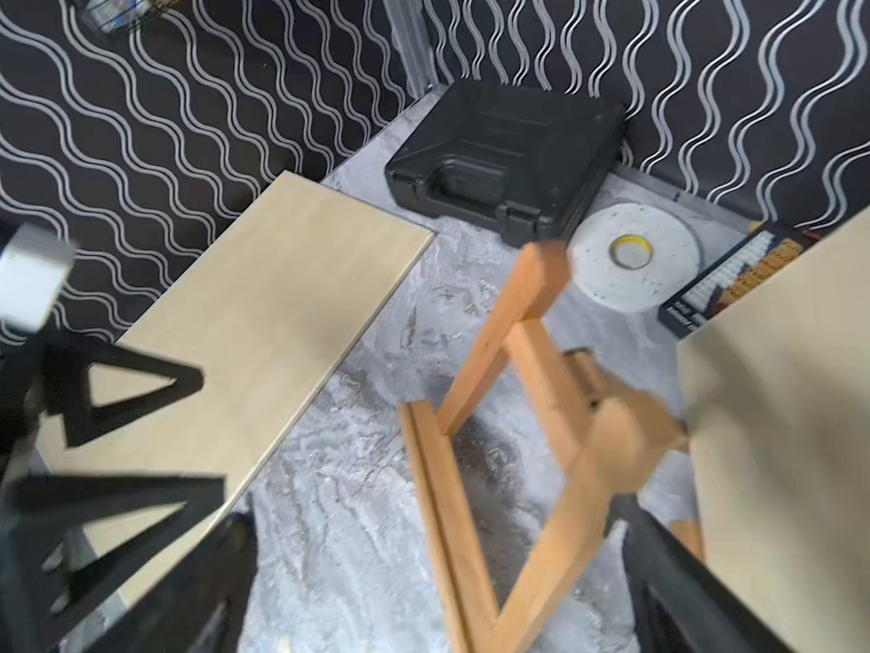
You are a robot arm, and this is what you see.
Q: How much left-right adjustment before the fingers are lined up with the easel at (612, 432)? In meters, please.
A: right by 0.056 meters
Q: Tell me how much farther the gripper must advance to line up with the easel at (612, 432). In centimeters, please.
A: around 4.7 centimeters
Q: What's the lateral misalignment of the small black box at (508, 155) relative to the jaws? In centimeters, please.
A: right by 7.3 centimeters
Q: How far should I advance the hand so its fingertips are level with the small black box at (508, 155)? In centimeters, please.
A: around 43.1 centimeters
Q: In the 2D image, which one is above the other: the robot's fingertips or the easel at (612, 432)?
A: the easel at (612, 432)
